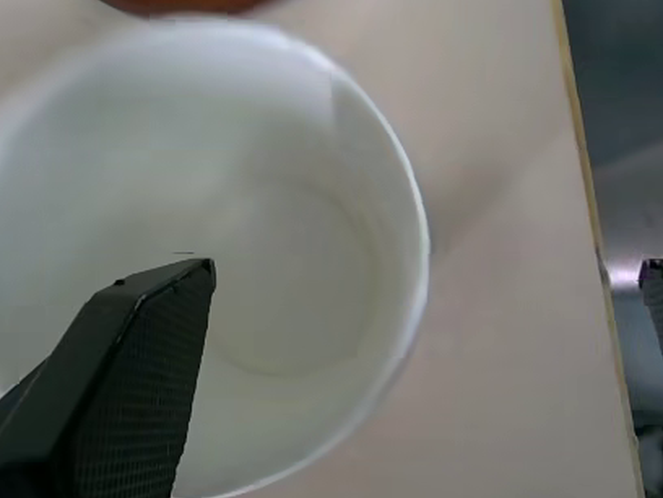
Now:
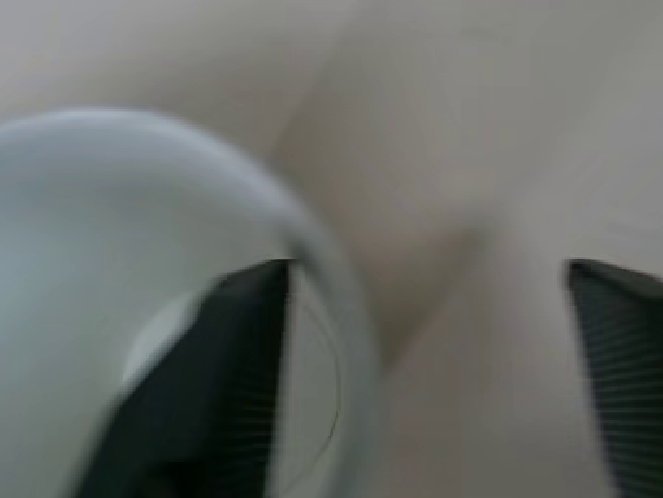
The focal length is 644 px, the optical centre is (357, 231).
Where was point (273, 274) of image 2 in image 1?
on the gripper
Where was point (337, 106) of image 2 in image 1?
out of view
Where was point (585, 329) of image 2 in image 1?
on the gripper
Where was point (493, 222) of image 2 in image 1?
out of view
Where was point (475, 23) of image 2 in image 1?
out of view
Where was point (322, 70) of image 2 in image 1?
out of view
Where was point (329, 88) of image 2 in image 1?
out of view
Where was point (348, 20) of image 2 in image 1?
out of view
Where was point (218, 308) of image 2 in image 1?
on the gripper
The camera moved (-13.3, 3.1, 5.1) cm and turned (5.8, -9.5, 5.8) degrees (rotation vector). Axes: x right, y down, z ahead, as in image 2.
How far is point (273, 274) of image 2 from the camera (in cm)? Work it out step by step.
Same point in image 1: it moves with the camera, so can't triangulate
Estimated depth ≈ 8.9 cm
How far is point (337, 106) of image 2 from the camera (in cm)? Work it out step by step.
Same point in image 1: out of view, so can't triangulate
Estimated depth ≈ 18.1 cm
